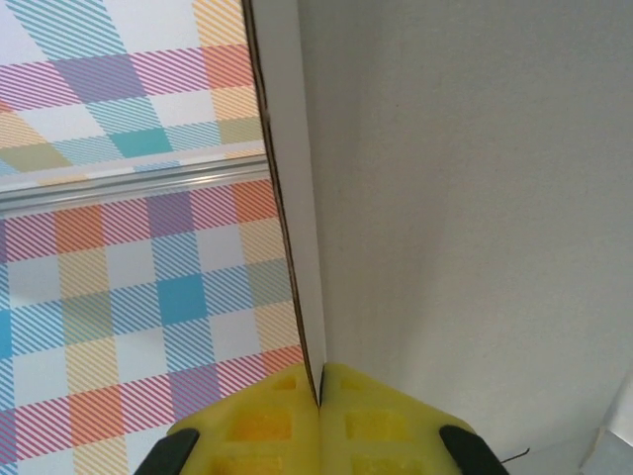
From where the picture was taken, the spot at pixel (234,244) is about 79.2 centimeters away.
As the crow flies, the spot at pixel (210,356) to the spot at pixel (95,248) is 30.9 centimeters.
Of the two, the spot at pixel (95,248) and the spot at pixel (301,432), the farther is the spot at pixel (95,248).
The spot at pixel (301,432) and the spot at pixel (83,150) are 73.0 centimeters apart.
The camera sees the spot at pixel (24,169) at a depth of 67.0 centimeters.
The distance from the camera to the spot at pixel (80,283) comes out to 73.8 centimeters.
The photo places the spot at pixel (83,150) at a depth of 65.5 centimeters.
